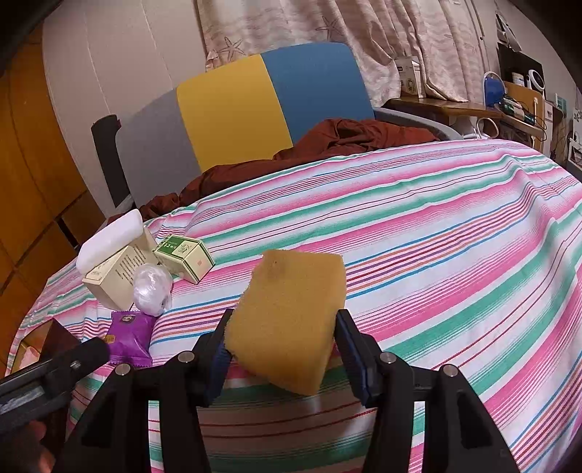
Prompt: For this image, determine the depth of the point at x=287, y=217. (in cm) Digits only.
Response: 25

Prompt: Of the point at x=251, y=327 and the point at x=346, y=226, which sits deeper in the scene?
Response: point at x=346, y=226

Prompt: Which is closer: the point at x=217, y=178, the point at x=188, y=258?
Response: point at x=188, y=258

